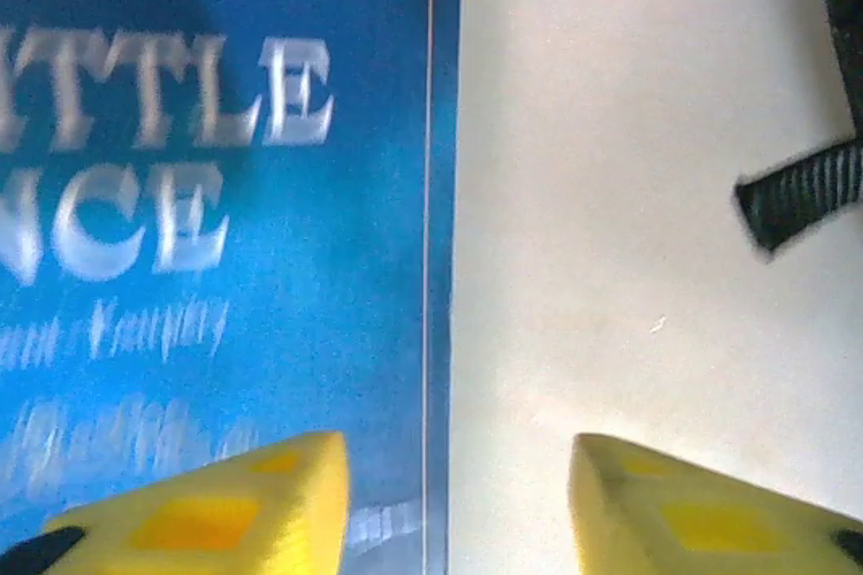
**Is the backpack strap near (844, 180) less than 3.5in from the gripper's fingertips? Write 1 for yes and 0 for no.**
1

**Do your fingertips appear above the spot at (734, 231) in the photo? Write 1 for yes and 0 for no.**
0

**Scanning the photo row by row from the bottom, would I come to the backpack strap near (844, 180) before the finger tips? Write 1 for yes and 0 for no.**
0

